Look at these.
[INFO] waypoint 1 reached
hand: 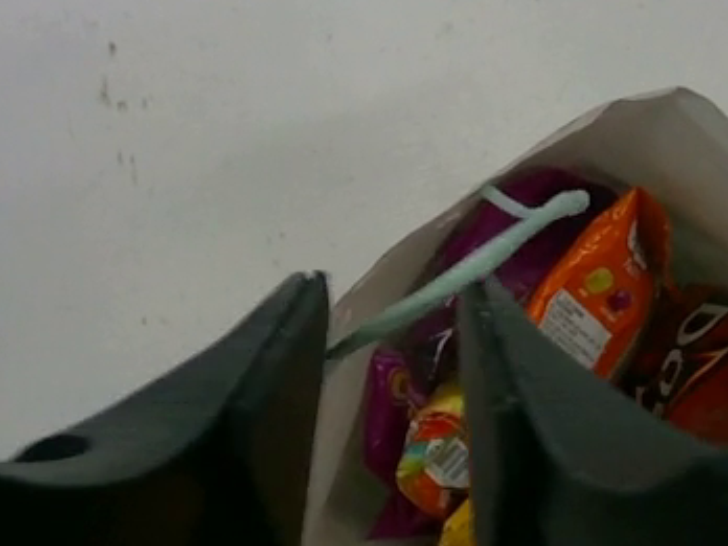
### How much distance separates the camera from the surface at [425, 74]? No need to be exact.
The camera is 50 cm from the surface at [425, 74].

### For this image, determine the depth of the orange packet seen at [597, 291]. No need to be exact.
Its depth is about 31 cm.

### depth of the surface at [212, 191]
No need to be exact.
Roughly 51 cm from the viewpoint.

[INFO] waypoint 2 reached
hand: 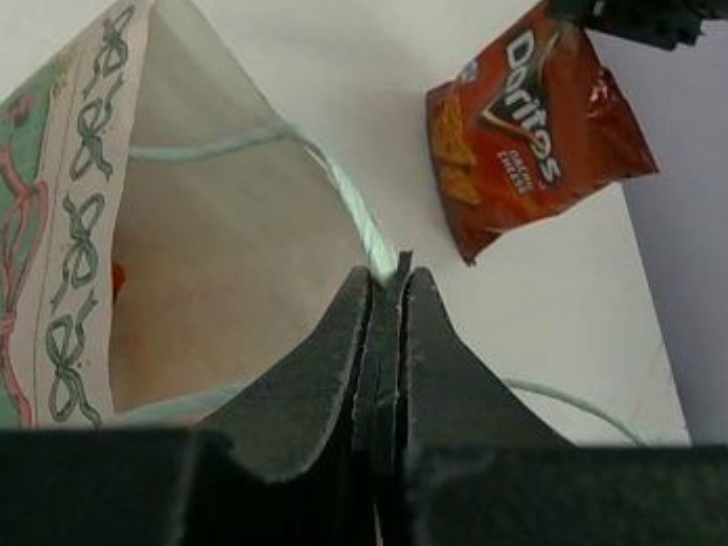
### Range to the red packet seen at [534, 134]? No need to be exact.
Estimated at 60 cm.

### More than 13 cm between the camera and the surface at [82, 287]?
Yes

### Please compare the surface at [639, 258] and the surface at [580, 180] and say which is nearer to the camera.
The surface at [580, 180] is nearer.

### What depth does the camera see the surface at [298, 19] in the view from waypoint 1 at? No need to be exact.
The camera is 51 cm from the surface at [298, 19] in the view from waypoint 1.

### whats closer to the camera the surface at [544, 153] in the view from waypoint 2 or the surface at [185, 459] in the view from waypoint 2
It looks like the surface at [185, 459] in the view from waypoint 2 is nearer.

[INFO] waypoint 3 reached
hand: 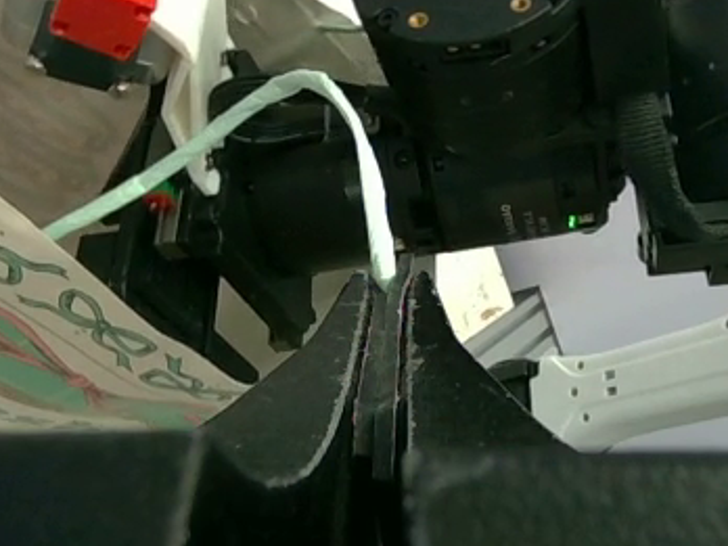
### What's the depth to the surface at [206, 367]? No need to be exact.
Maybe 22 cm.

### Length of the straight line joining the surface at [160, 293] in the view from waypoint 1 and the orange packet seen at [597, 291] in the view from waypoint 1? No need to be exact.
Estimated: 28 cm.

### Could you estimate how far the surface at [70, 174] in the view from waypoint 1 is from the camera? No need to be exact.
Around 51 cm.

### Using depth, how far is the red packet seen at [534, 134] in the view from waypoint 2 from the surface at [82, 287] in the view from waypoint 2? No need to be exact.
Roughly 45 cm.

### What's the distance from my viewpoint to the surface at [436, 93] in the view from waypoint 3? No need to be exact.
Looks like 19 cm.

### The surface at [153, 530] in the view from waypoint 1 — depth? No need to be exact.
Estimated at 7 cm.

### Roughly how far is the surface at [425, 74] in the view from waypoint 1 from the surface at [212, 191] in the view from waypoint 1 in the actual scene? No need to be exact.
About 15 cm.

